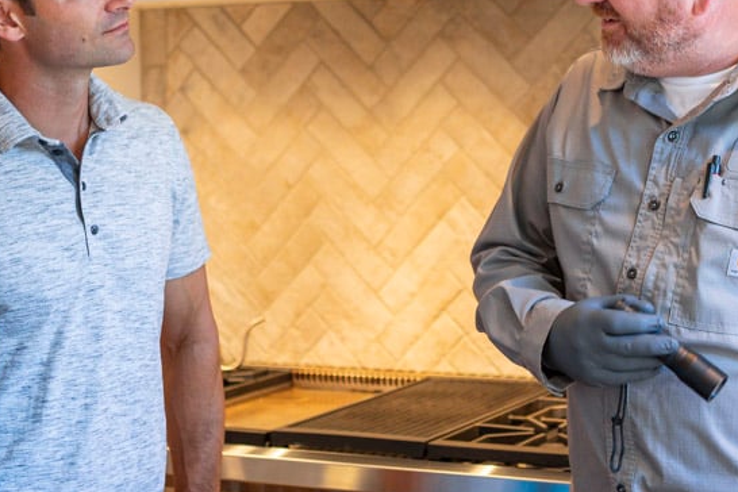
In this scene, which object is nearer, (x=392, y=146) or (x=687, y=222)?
(x=687, y=222)

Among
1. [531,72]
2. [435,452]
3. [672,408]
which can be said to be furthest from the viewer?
[531,72]

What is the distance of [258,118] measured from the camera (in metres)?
3.20

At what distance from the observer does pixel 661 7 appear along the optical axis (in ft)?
5.73

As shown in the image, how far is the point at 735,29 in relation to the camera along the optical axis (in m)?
1.77

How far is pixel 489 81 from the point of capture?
2.97 meters

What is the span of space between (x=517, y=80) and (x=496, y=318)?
113 cm

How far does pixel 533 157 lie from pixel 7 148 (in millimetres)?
695

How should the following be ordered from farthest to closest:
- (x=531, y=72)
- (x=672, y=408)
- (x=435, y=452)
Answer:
(x=531, y=72), (x=435, y=452), (x=672, y=408)

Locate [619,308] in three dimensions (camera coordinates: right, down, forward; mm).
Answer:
(293, 73, 1717)

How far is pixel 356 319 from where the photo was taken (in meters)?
3.13

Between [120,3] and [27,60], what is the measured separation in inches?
5.7

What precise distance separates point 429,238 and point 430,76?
337 mm

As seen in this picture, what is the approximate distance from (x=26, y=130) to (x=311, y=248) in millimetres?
1315

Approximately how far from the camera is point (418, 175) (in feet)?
10.0

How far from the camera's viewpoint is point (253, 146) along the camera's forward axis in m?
3.21

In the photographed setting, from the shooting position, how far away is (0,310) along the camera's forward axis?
1.86 metres

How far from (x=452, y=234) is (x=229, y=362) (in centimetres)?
59

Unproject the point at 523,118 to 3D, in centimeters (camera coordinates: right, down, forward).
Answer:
(31, -26, 294)

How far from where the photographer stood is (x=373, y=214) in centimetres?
310

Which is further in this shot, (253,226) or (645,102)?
(253,226)

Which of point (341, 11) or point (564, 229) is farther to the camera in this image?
point (341, 11)

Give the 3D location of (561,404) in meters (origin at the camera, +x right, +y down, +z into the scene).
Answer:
(0.36, 0.29, 2.73)
